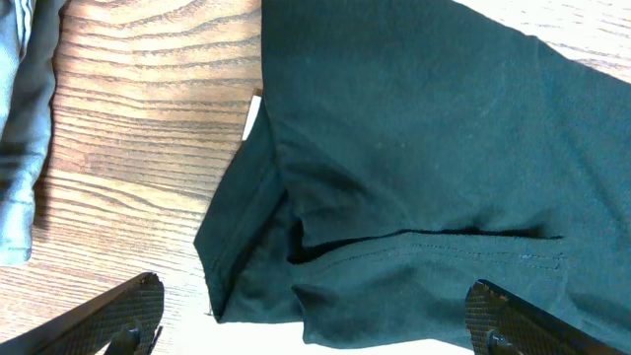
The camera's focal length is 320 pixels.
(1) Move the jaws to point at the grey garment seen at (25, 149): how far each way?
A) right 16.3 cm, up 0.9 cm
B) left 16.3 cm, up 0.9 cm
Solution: B) left 16.3 cm, up 0.9 cm
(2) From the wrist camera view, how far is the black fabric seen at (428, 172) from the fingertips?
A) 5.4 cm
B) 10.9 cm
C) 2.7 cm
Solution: B) 10.9 cm
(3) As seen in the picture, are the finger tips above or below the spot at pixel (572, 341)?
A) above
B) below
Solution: A) above
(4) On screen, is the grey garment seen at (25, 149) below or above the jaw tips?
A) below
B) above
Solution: B) above
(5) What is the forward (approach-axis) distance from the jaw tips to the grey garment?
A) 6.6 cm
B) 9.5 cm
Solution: B) 9.5 cm
